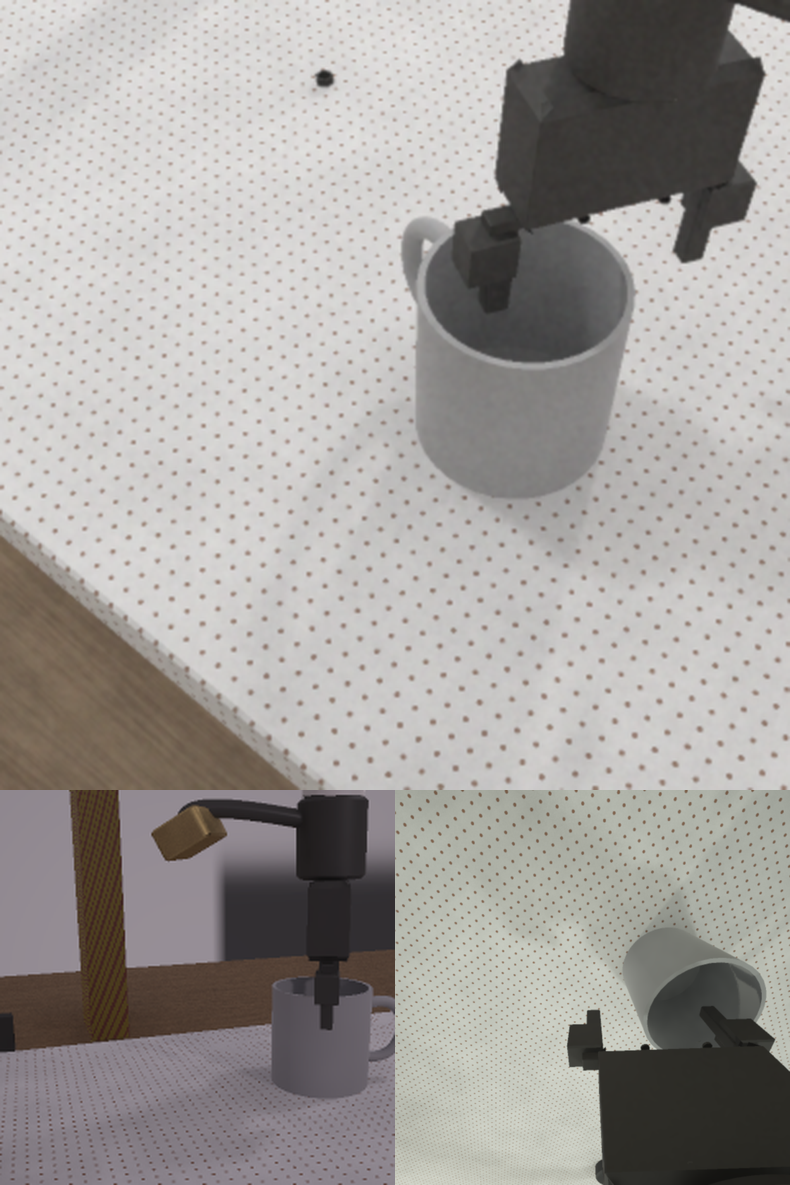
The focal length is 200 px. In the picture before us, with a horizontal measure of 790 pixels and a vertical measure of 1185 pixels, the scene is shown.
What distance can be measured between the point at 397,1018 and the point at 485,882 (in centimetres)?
19.7

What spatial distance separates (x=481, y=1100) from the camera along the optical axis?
320 mm

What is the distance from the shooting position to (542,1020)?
0.823 feet

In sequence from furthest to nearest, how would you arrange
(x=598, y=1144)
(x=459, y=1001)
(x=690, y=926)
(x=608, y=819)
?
(x=598, y=1144) > (x=459, y=1001) > (x=690, y=926) > (x=608, y=819)

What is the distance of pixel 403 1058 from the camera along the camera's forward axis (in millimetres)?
271

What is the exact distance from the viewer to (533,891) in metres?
0.18

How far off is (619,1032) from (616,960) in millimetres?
100

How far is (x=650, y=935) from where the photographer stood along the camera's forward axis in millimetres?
197

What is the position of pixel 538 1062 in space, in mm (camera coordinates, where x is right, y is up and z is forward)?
(-75, -105, 285)

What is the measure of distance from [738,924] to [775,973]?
0.08 m

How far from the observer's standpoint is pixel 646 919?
199 mm

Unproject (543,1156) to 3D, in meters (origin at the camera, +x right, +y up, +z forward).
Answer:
(-0.099, -0.340, 0.410)

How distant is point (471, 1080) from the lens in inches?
11.68

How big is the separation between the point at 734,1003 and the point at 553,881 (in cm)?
18.7

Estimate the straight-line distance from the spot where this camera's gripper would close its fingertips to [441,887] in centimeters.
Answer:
20.8

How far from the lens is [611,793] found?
0.15 meters

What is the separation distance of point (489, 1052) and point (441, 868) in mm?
212

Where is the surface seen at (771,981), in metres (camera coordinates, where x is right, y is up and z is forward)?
(0.209, 0.007, 0.238)

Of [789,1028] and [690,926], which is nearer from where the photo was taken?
[690,926]

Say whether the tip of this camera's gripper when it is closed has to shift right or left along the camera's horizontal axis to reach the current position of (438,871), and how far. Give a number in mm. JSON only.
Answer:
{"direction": "left", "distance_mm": 176}

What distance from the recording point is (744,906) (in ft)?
0.65

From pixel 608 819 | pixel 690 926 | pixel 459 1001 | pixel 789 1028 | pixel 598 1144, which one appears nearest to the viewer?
pixel 608 819

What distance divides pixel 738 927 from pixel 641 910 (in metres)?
0.10

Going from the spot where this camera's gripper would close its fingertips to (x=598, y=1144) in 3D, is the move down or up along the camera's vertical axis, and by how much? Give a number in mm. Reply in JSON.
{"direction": "down", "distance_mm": 288}

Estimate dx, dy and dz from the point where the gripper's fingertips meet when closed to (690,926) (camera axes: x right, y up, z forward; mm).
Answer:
(52, 81, 43)
